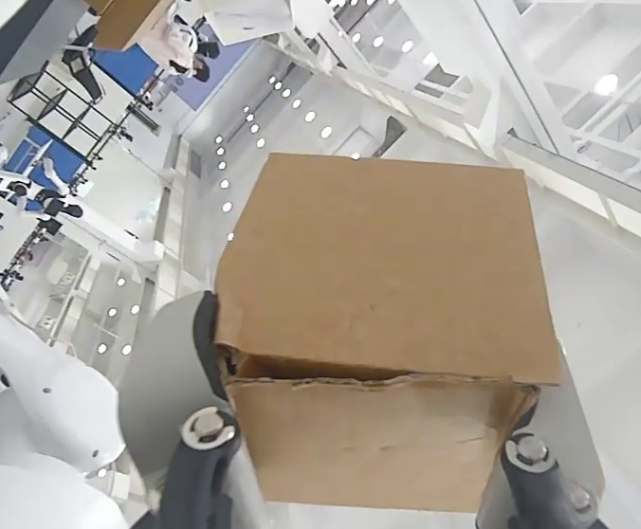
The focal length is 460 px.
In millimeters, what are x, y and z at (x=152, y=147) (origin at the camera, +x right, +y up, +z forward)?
(-2724, 1878, 8009)

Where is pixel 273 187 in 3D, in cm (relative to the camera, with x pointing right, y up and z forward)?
(-1.3, 2.1, 13.3)

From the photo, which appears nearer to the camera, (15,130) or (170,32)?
(170,32)

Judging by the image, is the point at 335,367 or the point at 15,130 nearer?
the point at 335,367

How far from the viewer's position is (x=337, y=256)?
11.1 cm

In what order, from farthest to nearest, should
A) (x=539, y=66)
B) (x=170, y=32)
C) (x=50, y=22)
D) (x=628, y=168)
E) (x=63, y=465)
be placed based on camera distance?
(x=539, y=66)
(x=628, y=168)
(x=170, y=32)
(x=50, y=22)
(x=63, y=465)

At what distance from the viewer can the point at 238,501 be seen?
82 millimetres

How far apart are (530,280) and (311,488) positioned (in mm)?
80

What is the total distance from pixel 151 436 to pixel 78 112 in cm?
727.2

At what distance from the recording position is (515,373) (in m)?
0.09

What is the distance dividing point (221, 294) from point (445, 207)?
0.203 ft

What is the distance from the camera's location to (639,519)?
4137mm

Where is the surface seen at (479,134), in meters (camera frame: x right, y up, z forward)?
(2.622, 2.156, 7.628)

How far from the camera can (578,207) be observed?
6.61m

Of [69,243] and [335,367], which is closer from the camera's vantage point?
[335,367]

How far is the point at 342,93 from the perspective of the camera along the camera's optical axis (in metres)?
8.63

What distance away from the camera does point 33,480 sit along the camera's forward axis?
1.003 ft

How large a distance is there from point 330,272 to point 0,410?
44.7 centimetres

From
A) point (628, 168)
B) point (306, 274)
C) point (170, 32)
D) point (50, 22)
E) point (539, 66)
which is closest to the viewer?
point (306, 274)

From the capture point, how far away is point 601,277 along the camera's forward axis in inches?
236.25

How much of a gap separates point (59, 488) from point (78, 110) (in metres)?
7.04

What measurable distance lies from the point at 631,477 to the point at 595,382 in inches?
49.11

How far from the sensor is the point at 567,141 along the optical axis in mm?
7035
